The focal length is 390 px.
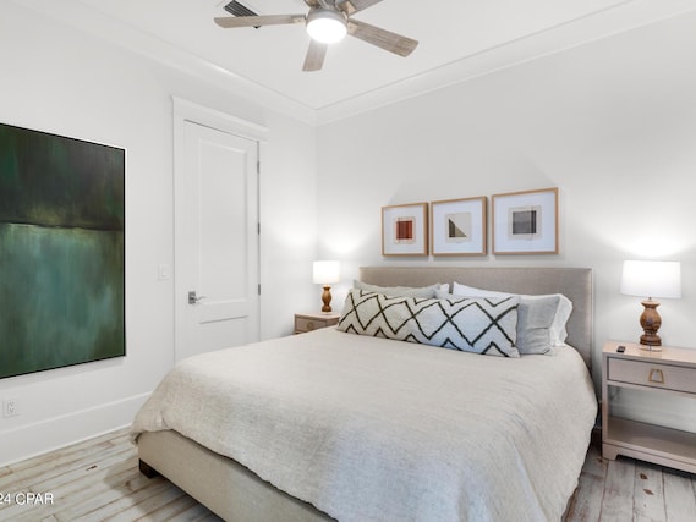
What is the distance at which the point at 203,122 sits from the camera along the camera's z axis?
3.26 meters

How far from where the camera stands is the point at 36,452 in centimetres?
240

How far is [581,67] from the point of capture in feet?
8.77

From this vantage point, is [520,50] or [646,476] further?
[520,50]

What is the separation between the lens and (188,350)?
3211mm

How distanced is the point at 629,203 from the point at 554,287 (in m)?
0.71

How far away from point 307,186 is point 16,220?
98.5 inches

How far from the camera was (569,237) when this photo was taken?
2.72 metres

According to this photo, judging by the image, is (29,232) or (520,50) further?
(520,50)

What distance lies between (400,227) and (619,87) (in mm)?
1888

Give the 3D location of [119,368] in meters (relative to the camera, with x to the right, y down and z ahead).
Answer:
(-1.61, 0.76, 2.80)

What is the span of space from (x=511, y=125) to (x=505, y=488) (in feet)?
8.64

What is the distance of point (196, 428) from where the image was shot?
1.78m

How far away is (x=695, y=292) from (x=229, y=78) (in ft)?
12.2

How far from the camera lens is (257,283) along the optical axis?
146 inches

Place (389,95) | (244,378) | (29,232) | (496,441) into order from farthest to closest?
(389,95) → (29,232) → (244,378) → (496,441)

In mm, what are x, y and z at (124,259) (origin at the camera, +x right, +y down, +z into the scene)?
(-1572, -9, 2788)

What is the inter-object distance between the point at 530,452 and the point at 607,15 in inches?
107

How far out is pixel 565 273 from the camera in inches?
104

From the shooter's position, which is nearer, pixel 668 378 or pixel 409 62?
pixel 668 378

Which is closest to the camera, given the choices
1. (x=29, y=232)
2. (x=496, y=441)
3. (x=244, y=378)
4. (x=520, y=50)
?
(x=496, y=441)

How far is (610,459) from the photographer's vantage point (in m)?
2.22

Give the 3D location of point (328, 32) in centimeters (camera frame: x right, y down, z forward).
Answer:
(-10, -117, 199)
